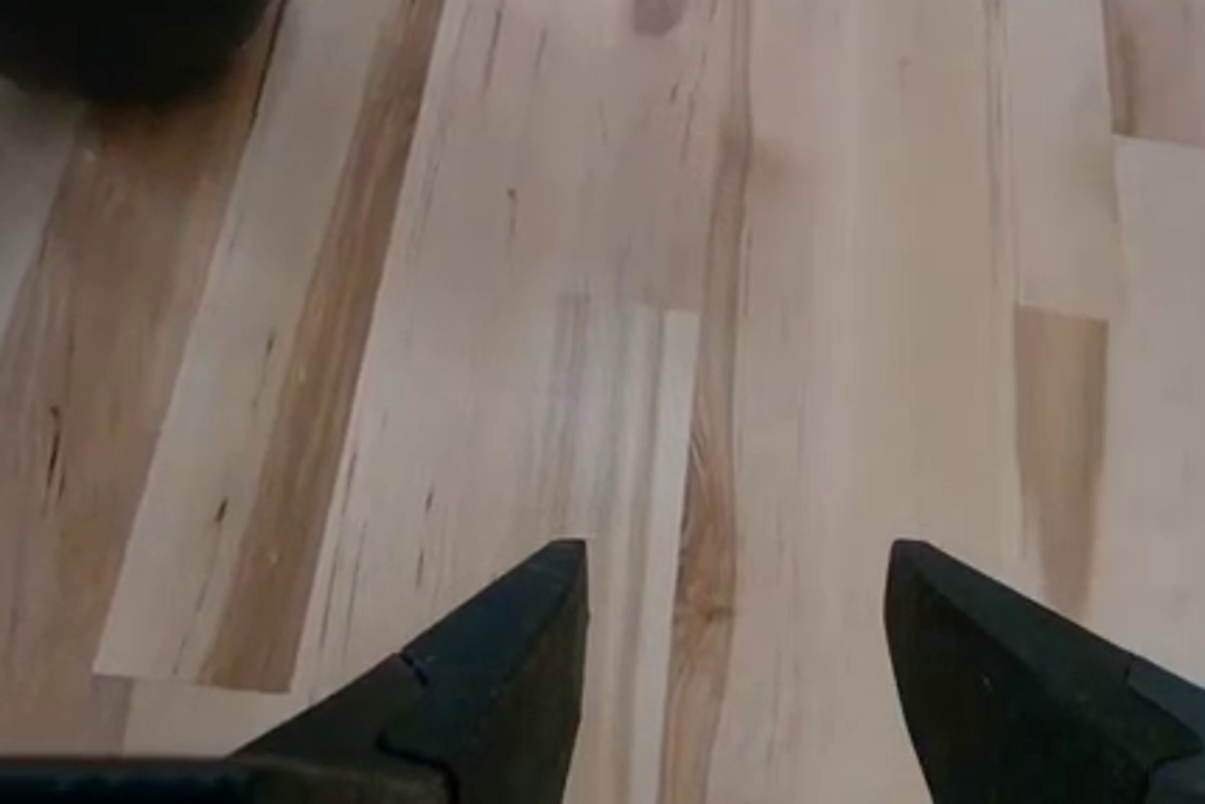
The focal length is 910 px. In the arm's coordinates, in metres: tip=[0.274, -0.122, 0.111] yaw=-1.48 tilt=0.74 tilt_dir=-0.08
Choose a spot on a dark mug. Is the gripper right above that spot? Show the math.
Dark mug: pixel (105, 7)
Where the gripper would land: (635, 685)
Offset right in the picture ≈ -0.132 m
Offset up in the picture ≈ 0.147 m
Picture right, in the arm's axes = (cos(yaw), sin(yaw)) = (cos(-1.48), sin(-1.48)) = (0.091, -0.996)
Picture up, in the arm's axes = (-sin(yaw), cos(yaw)) = (0.996, 0.091)
Move = offset right · picture right + offset up · picture up = -0.132 · (0.091, -0.996) + 0.147 · (0.996, 0.091) = (0.134, 0.145) m
Goal = tip + move = (0.274, -0.122) + (0.134, 0.145) = (0.408, 0.023) m
Length of the move = √(0.134² + 0.145²) = 0.197 m
Lined up (within 0.02 m)? 0.197 ≥ 0.02, so no
